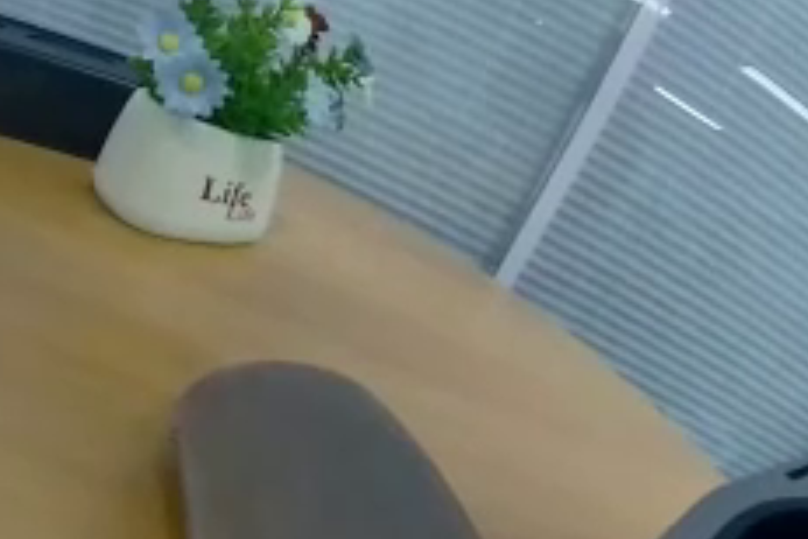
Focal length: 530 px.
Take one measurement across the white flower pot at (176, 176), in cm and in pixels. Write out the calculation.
Real size ≈ 12.0 cm
Opposite edges: (105, 146), (272, 209)
Size in pixels = √((272 - 105)² + (209 - 146)²) = 178 px
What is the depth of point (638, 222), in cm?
75.6
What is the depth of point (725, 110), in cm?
67.9
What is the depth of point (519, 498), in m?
0.26
